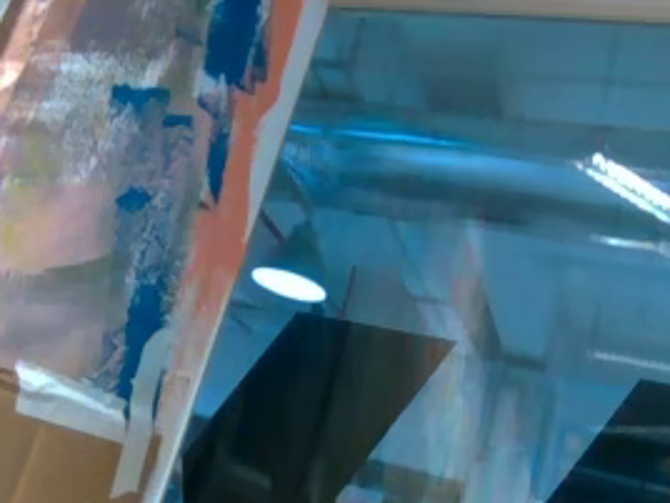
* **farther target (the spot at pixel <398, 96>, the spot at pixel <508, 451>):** the spot at pixel <398, 96>
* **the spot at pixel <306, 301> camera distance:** 40.1 inches
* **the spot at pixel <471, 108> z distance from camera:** 42.0 inches
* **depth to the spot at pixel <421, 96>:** 43.0 inches
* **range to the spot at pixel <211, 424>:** 39.0 inches
